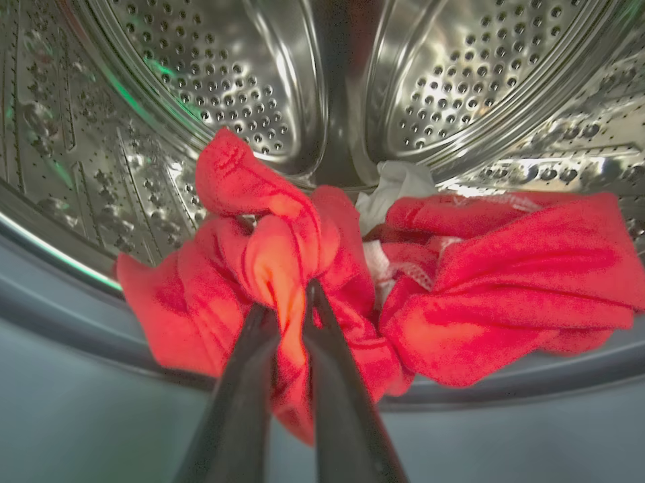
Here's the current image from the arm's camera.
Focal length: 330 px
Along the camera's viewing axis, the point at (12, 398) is 10 centimetres out.
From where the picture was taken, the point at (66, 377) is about 12 centimetres away.
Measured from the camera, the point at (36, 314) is 12 centimetres away.
